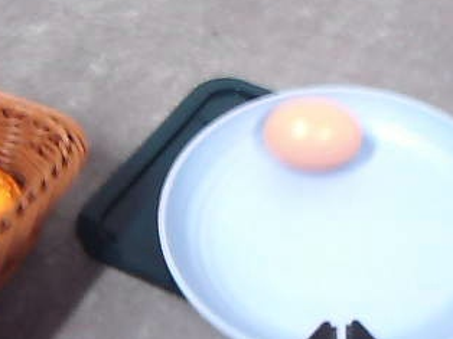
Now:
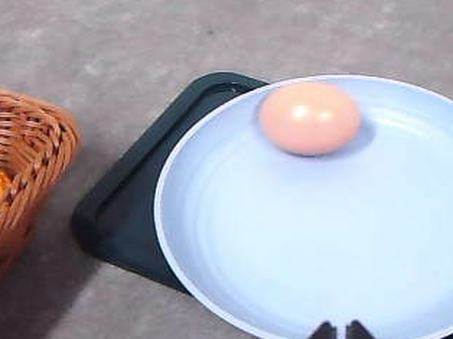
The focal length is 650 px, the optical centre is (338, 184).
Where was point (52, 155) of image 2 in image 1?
[61, 166]
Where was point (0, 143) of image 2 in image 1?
[9, 148]
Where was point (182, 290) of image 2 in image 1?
[183, 298]
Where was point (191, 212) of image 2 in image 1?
[194, 221]
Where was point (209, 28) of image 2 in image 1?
[214, 29]
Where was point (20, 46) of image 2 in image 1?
[26, 41]
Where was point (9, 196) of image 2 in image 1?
[20, 208]
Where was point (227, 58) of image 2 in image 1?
[231, 61]
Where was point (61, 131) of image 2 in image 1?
[70, 142]
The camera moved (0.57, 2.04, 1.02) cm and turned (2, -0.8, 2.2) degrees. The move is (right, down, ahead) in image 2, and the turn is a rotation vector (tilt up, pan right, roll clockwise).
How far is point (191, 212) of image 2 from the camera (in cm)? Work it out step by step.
Match in image 1: (194, 221)
Lens distortion: small
With the camera's turn undone = (194, 221) rotated by (-2, 0.8, -2.2) degrees = (205, 249)
Parallax in y = 249 - 212 = 37 px
Pixels from centre = 249 - 184 = 65 px
Depth = (focal length · move down - pixels from centre · move ahead) / parallax = (650 · 2.04 - 65 · 1.02) / 37 = (1326 - 66.3) / 37 = 1259.7 / 37 = 34.0 cm
